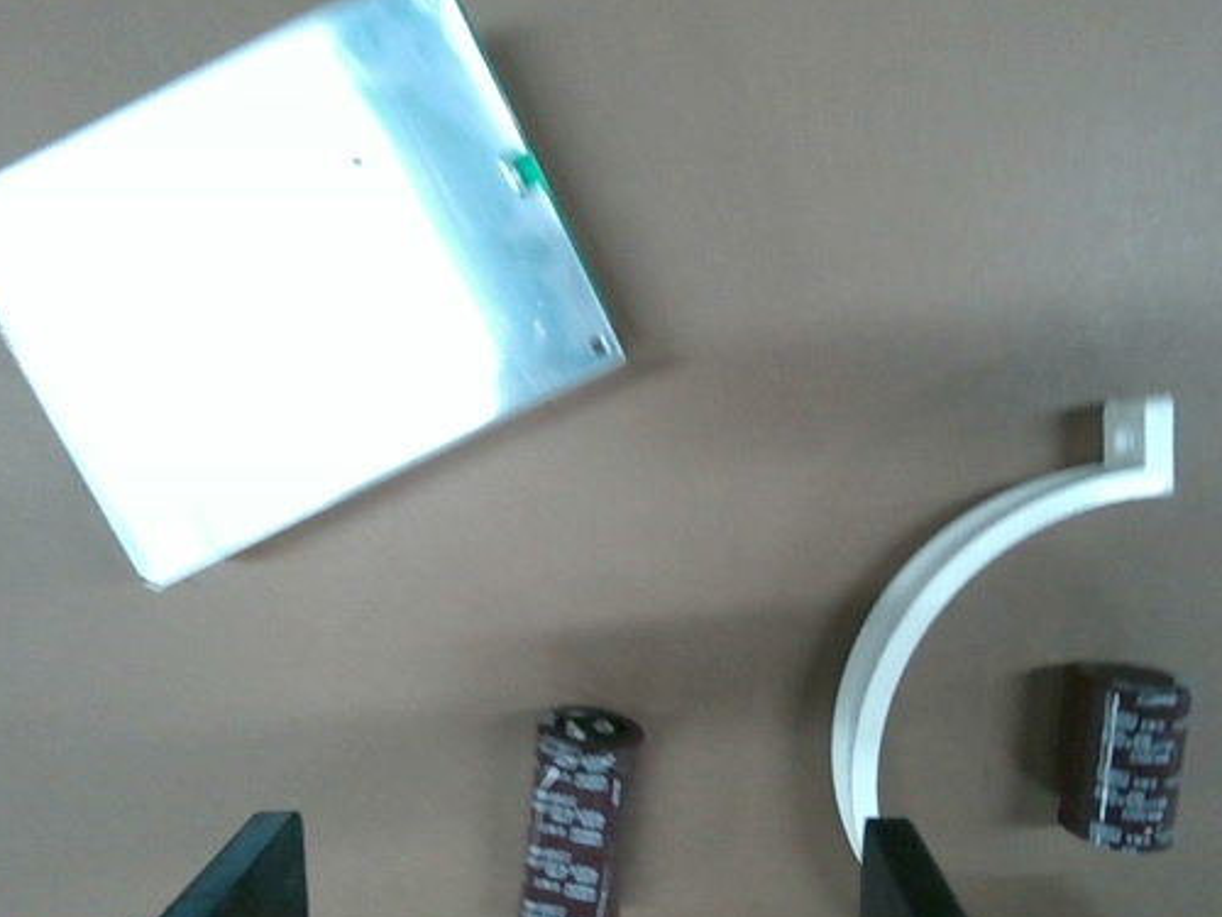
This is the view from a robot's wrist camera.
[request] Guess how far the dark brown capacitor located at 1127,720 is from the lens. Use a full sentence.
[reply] Looking through the camera, the dark brown capacitor located at 1127,720 is about 254 millimeters away.
